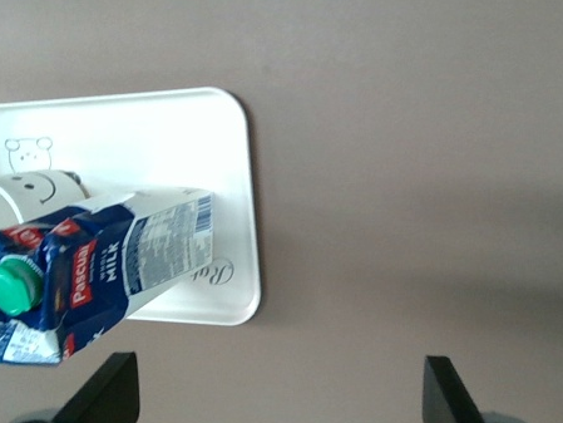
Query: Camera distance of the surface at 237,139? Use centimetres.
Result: About 43.6 cm.
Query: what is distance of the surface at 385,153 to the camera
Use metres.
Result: About 0.397 m.
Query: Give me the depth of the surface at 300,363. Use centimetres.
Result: About 46.5 cm.
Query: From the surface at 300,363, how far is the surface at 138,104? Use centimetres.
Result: About 28.8 cm.
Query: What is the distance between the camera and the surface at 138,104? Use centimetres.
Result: About 46.3 cm.
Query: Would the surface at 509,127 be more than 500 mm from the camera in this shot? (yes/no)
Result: No.
